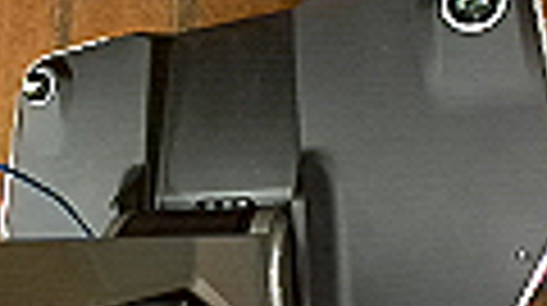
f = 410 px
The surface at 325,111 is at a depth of 41.9 cm.
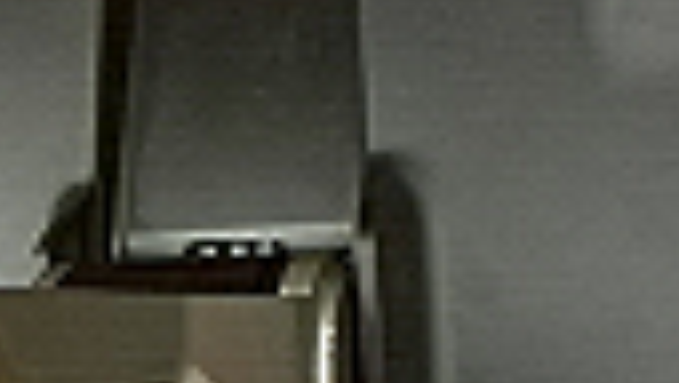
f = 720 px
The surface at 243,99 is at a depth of 48.8 cm.
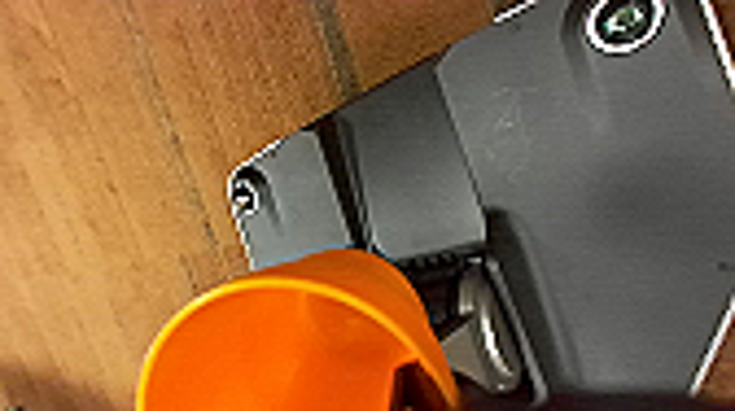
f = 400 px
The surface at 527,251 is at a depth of 41.0 cm.
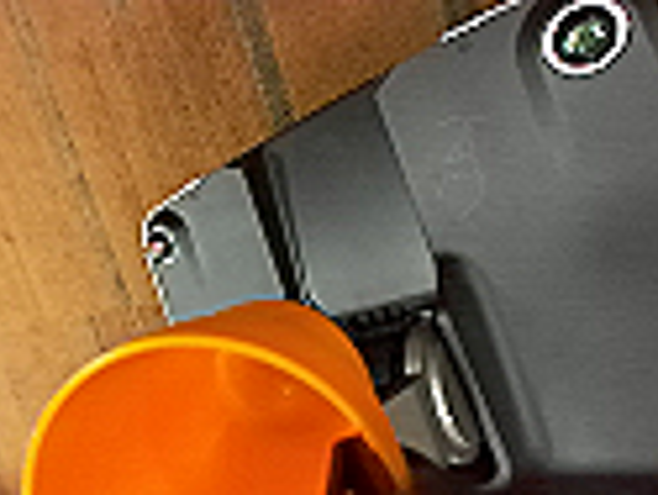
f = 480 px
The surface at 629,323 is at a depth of 40.6 cm.
